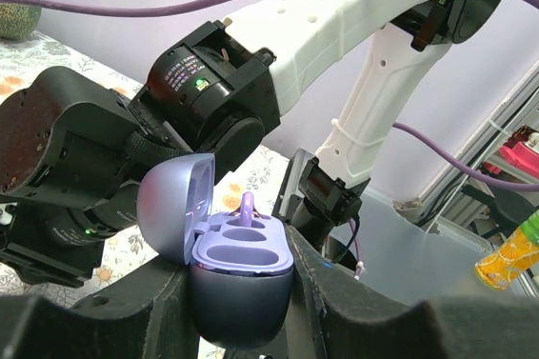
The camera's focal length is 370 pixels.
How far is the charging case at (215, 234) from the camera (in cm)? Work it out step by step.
Real span ≈ 5.2 cm
Opposite edges: (172, 160), (275, 337)
Span in pixels = √((275 - 172)² + (337 - 160)²) = 205 px
Depth = focal length · real span / span in pixels = 370 · 5.2 / 205 = 9.4 cm
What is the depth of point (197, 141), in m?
0.229
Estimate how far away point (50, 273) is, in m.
0.299
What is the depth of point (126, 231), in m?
0.458
